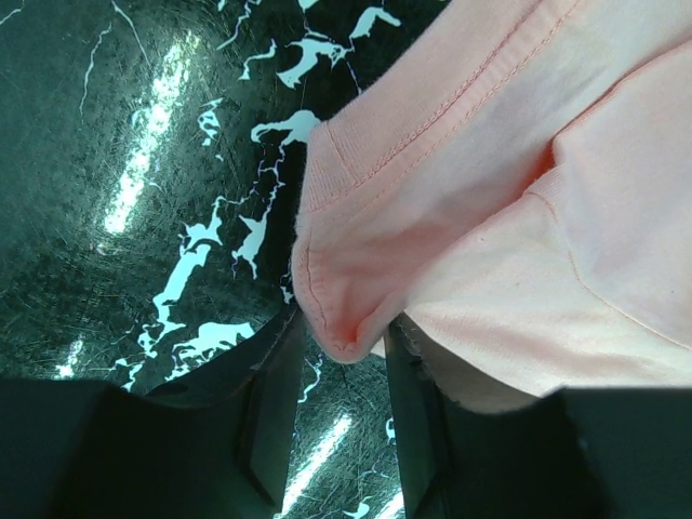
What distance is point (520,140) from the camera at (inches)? That's 5.2 in.
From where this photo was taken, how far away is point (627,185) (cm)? 14.5 cm.
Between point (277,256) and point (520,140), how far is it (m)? Just about 0.087 m.
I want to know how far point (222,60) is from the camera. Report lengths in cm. Close to 11.3 cm.
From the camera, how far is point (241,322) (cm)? Its depth is about 15.1 cm.
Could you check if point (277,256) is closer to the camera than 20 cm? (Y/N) Y
